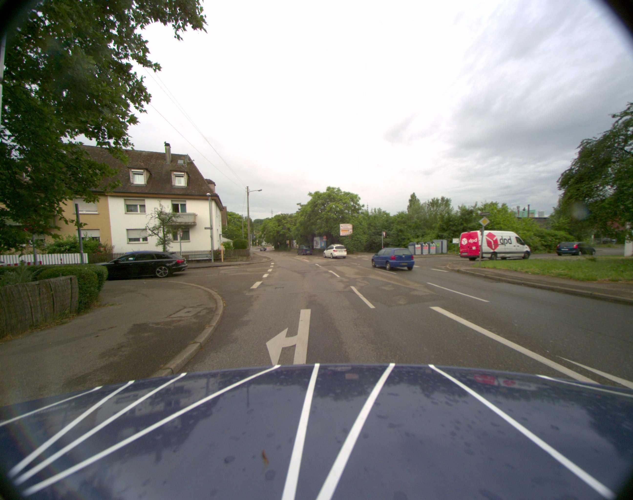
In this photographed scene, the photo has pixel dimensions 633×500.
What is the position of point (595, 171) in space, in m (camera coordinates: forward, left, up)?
(11.19, -13.98, 4.08)

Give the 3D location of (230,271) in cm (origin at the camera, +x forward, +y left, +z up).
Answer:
(1549, 605, -131)

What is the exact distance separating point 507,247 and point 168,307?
24169 millimetres

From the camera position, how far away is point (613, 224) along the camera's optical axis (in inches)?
391

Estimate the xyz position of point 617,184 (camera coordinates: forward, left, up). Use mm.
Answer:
(9355, -12633, 2842)

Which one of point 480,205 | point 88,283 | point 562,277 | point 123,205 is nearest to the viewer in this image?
point 88,283

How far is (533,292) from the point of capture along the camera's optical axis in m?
7.89

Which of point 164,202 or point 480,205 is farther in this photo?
point 480,205

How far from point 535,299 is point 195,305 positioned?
10.2 m

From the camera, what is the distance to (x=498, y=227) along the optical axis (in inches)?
1135

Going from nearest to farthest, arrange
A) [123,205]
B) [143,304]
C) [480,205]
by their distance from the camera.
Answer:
[143,304], [123,205], [480,205]

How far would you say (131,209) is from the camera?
21593mm

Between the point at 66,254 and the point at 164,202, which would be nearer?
the point at 66,254

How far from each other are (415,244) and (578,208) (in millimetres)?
17292

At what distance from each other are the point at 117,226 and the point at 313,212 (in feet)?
81.5

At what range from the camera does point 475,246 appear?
18433 mm

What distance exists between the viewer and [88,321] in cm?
507

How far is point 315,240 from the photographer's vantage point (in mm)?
49898

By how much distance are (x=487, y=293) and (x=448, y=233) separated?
29.1 m

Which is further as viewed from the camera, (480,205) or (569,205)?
(480,205)

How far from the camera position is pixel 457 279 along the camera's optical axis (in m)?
10.6

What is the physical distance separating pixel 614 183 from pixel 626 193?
2.21m

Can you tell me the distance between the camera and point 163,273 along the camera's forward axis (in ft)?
40.3
